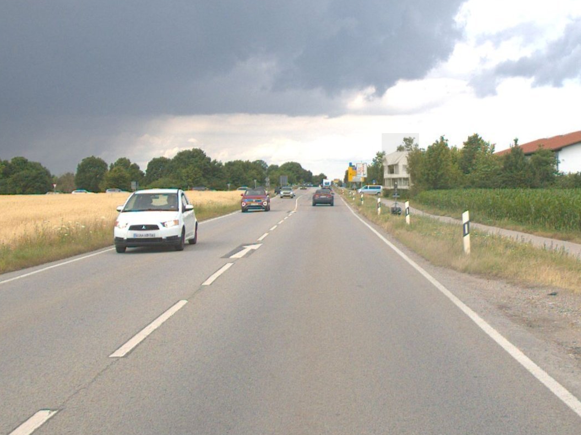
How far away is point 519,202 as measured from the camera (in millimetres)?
42052

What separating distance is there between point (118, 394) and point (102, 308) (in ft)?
17.2

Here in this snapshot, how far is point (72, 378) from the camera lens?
7262 millimetres

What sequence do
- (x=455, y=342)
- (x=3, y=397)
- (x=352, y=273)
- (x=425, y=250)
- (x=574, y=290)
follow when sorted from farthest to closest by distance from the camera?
(x=425, y=250) > (x=352, y=273) > (x=574, y=290) > (x=455, y=342) > (x=3, y=397)

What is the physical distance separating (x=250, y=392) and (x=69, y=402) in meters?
1.29

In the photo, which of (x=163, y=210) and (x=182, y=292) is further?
(x=163, y=210)

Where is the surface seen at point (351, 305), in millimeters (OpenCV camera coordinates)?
(792, 1094, 11578)

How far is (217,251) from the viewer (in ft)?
72.2

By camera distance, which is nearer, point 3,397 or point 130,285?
point 3,397

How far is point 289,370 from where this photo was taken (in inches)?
292

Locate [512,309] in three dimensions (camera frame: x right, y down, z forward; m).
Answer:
(2.87, 1.13, 11.39)

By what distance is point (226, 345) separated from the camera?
8.65 meters

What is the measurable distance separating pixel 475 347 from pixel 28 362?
4.13 m

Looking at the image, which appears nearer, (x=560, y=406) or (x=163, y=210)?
(x=560, y=406)

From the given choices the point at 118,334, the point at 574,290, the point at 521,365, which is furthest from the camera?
the point at 574,290

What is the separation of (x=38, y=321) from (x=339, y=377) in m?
4.78

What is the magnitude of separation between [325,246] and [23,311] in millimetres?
12529

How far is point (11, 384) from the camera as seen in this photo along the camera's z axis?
7.18 metres

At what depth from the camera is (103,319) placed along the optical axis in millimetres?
10674

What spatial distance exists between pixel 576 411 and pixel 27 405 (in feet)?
12.4

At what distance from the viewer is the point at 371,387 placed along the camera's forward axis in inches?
269

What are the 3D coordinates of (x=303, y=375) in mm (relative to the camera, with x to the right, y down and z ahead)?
(105, 1219, 7267)

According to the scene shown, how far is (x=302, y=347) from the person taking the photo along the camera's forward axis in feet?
27.7
